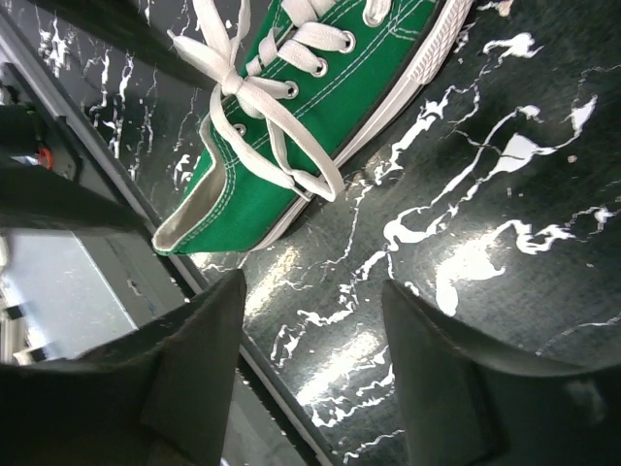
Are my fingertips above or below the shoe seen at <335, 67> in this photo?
below
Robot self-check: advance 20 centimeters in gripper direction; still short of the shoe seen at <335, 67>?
no
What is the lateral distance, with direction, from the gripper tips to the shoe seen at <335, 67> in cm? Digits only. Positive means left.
-1.2
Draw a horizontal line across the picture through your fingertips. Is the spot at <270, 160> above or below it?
above
